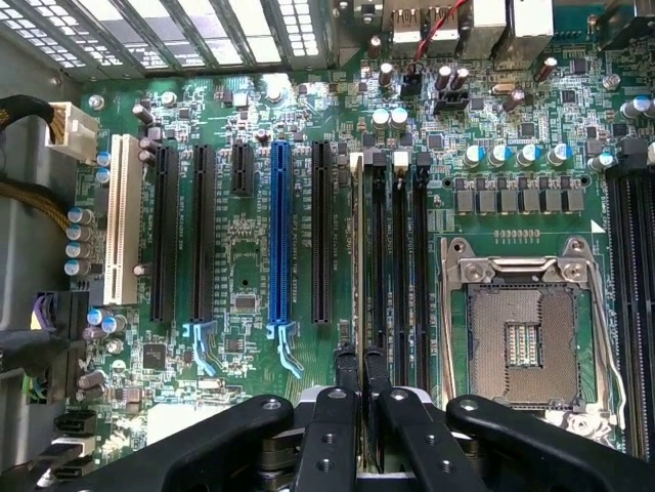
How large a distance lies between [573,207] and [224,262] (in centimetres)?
17.3

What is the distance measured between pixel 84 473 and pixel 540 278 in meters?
0.24

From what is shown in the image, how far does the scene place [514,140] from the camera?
0.656 feet

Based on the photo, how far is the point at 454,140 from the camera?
0.664ft

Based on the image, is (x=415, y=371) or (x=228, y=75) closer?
(x=415, y=371)

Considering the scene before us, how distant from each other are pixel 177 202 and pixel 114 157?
37 mm

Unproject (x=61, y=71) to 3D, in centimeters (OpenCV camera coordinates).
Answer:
(-14.1, -9.5, 21.2)

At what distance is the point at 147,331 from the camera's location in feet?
0.68

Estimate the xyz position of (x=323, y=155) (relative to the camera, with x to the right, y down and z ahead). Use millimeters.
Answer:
(-1, -47, 200)

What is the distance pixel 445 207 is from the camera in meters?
0.20

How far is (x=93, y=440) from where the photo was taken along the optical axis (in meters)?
0.20

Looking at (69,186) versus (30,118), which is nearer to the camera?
(30,118)

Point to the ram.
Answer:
[356, 255]

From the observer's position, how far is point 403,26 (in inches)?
7.65

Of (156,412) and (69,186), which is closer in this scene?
(156,412)

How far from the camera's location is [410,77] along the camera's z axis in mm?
193

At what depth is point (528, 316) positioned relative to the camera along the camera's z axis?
190 millimetres

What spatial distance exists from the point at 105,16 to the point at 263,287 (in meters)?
0.14
